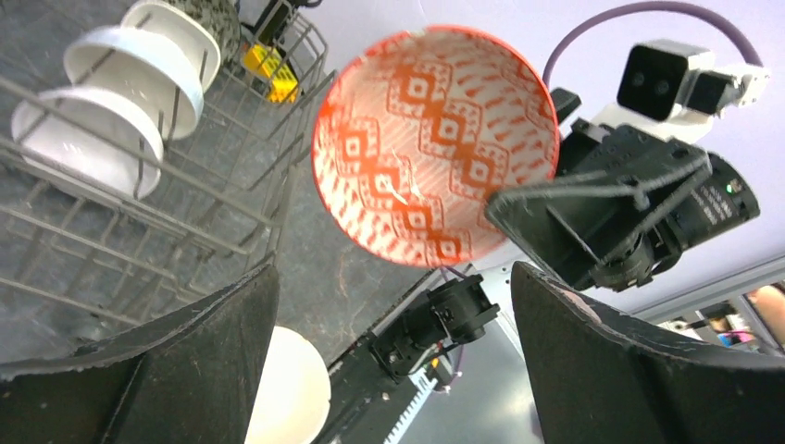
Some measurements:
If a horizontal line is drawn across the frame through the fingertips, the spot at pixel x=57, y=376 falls below it.
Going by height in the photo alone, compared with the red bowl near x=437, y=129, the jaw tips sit lower.
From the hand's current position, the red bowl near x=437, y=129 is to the right.
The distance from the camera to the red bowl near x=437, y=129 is 21 cm.
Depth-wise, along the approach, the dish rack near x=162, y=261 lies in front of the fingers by 16 cm.
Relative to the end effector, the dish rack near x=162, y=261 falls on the left.
